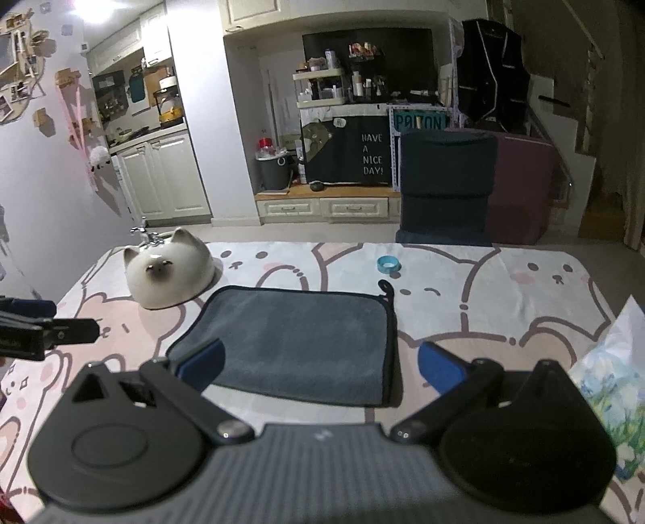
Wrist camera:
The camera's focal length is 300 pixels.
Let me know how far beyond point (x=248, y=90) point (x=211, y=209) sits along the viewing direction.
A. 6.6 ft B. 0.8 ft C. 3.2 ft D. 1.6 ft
D
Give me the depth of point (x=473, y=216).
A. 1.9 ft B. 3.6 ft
B
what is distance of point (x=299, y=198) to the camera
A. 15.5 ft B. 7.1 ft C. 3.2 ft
B
